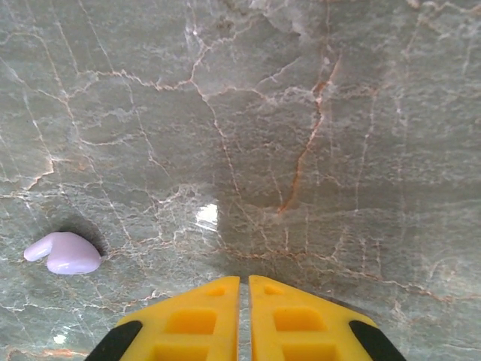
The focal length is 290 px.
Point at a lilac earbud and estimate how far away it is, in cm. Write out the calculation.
Position in the image: (64, 253)
Endpoints: (62, 232), (62, 274)
Size in pixels = 274 - 232 = 42 px
True size ≈ 1.4 cm
Depth = focal length * true size / size in pixels = 290 * 1.4 / 42 = 9.7 cm
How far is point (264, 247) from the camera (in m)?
0.091
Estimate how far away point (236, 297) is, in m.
0.074
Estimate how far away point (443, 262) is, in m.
0.080
